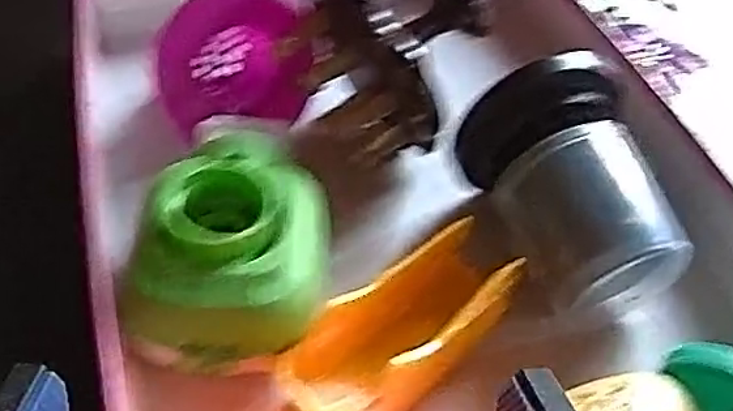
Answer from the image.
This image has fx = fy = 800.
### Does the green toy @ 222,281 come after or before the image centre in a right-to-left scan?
After.

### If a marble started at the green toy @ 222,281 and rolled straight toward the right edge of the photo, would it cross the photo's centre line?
Yes.

